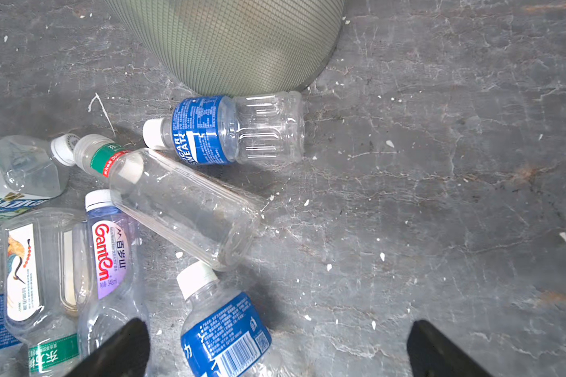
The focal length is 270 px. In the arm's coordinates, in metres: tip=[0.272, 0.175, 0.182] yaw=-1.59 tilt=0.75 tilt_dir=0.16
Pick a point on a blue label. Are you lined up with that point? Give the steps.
Blue label: at (230, 340)
Going straight down, the gripper lands at: (307, 283)
Offset right in the picture ≈ -0.054 m
Offset up in the picture ≈ -0.033 m
Picture right, in the arm's axes = (cos(yaw), sin(yaw)) = (cos(-1.59), sin(-1.59)) = (-0.019, -1.000)
Picture up, in the arm's axes = (-sin(yaw), cos(yaw)) = (1.000, -0.019)
Move = offset right × picture right + offset up × picture up = -0.054 × (-0.019, -1.000) + (-0.033) × (1.000, -0.019) = (-0.032, 0.055) m
New position = tip + move = (0.272, 0.175) + (-0.032, 0.055) = (0.240, 0.230) m
Distance to move = √((-0.032)² + 0.055²) = 0.064 m
Lined up (within 0.02 m)? 0.064 ≥ 0.02, so no
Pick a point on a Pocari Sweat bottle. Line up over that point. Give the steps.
Pocari Sweat bottle: at (238, 370)
Going straight down, the gripper lands at: (307, 283)
Offset right in the picture ≈ -0.047 m
Offset up in the picture ≈ -0.051 m
Picture right, in the arm's axes = (cos(yaw), sin(yaw)) = (cos(-1.59), sin(-1.59)) = (-0.019, -1.000)
Picture up, in the arm's axes = (-sin(yaw), cos(yaw)) = (1.000, -0.019)
Move = offset right × picture right + offset up × picture up = -0.047 × (-0.019, -1.000) + (-0.051) × (1.000, -0.019) = (-0.050, 0.048) m
New position = tip + move = (0.272, 0.175) + (-0.050, 0.048) = (0.222, 0.223) m
Distance to move = √((-0.050)² + 0.048²) = 0.069 m
Lined up already (within 0.02 m)? 0.069 ≥ 0.02, so no
